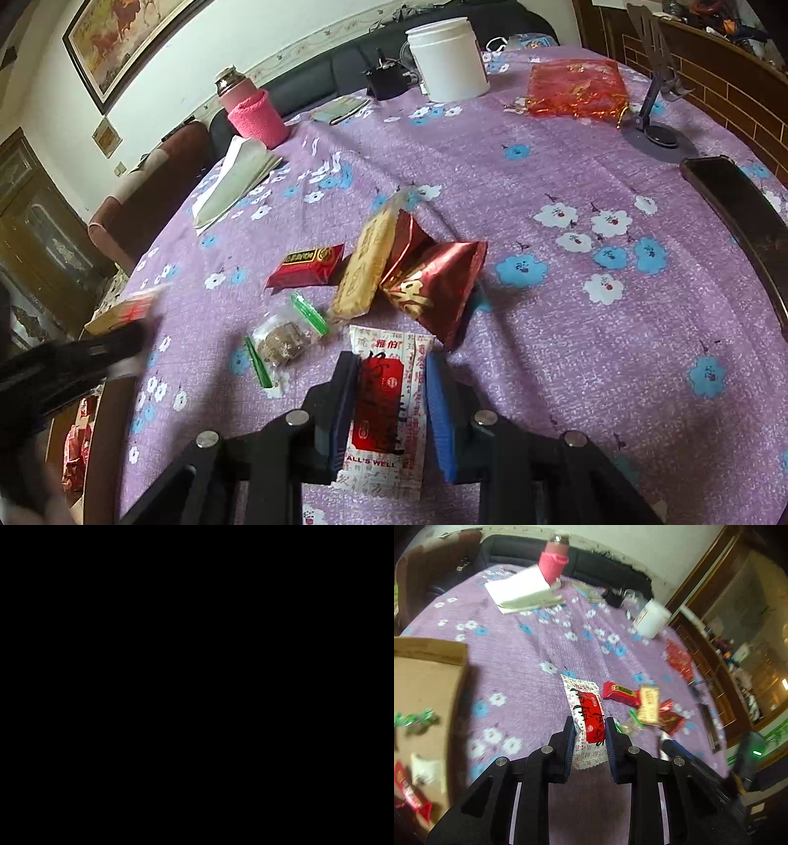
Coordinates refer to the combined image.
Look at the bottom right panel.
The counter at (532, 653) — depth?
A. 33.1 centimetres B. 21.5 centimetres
B
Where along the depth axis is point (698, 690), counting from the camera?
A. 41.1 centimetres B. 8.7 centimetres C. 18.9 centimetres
A
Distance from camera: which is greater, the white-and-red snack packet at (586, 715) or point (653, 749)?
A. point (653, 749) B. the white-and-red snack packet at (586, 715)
A
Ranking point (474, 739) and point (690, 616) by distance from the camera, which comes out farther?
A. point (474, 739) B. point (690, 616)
B
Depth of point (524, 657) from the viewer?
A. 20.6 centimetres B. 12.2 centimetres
A
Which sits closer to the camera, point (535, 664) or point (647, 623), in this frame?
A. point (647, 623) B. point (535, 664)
B
